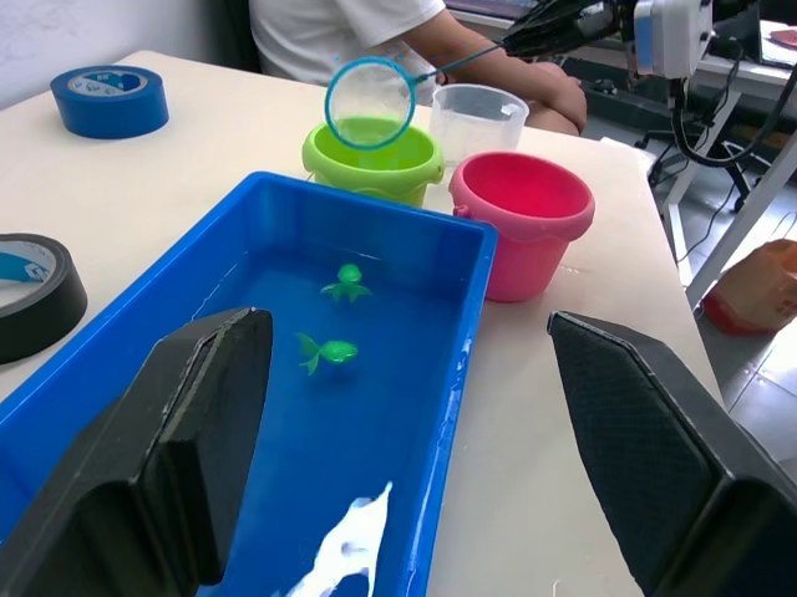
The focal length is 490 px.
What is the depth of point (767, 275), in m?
1.42
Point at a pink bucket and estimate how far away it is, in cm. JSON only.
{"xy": [538, 204], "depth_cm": 40.4}
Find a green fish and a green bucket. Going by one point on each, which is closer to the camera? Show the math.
Green fish: pixel (336, 351), depth ≈ 30.1 cm
Green bucket: pixel (396, 173), depth ≈ 35.2 cm
Depths: 30.1 < 35.2
Answer: green fish
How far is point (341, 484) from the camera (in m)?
0.24
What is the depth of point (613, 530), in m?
0.08
